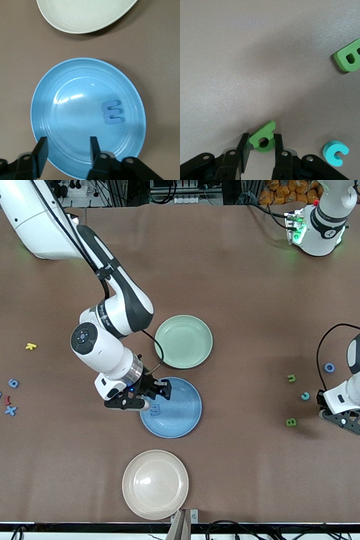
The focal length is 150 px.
What is the remaining forward travel for the fingers to reach the cream plate @ (84, 14), in meters? Round it.
0.11 meters
Check the wrist cam and decide if the hand goes up or down to aim at the cream plate @ (84, 14).
up
